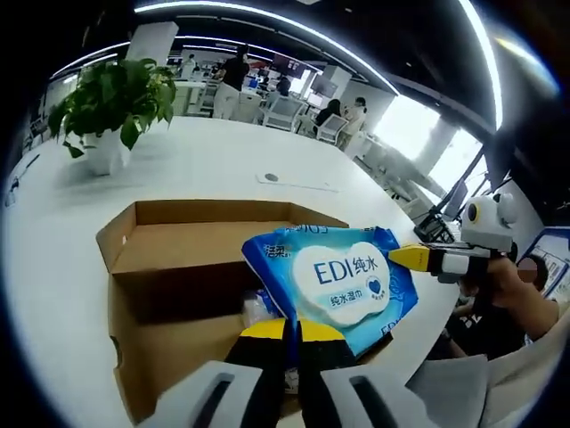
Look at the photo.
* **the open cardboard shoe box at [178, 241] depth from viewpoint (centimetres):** 21.1
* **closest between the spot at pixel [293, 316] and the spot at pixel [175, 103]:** spot at pixel [293, 316]
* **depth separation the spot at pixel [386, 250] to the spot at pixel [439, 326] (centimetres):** 16.5
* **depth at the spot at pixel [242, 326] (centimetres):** 22.2
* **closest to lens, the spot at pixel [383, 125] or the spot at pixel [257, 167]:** spot at pixel [257, 167]
